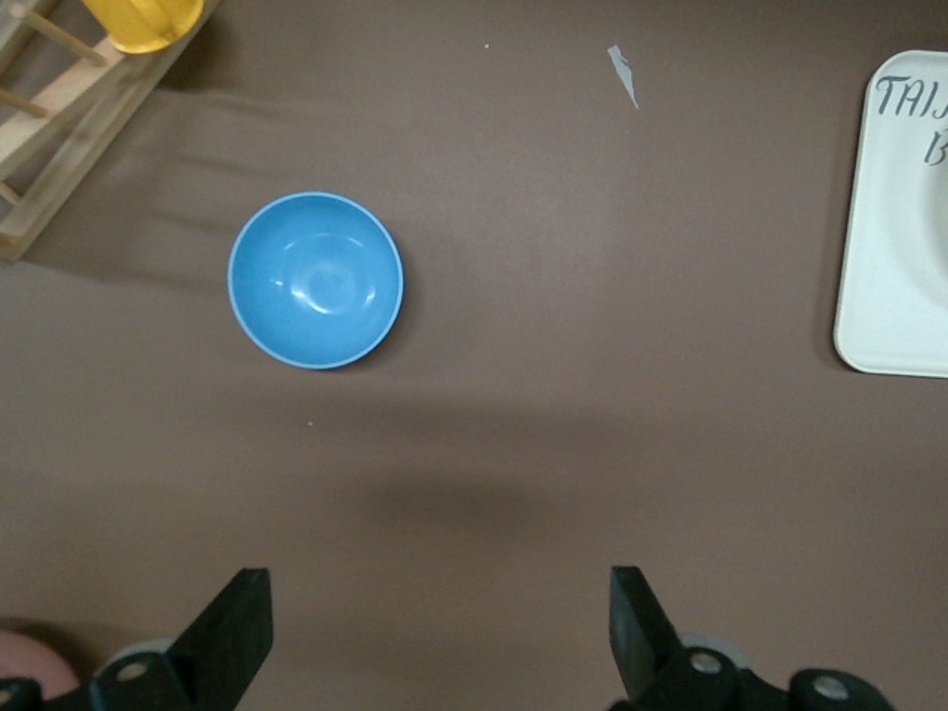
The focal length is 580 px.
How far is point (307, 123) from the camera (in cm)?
47.7
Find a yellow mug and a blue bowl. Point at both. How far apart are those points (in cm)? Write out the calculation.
Yellow mug: pixel (139, 25), depth ≈ 39.0 cm
Blue bowl: pixel (314, 273), depth ≈ 47.6 cm
Difference in the image plane ≈ 18.4 cm
Depth difference = 47.6 - 39.0 = 8.6 cm
Distance = √(difference in the image plane² + depth difference²) = √(18.4² + 8.6²) = 20.3 cm
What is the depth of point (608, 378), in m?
0.499
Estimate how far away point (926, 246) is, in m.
0.487
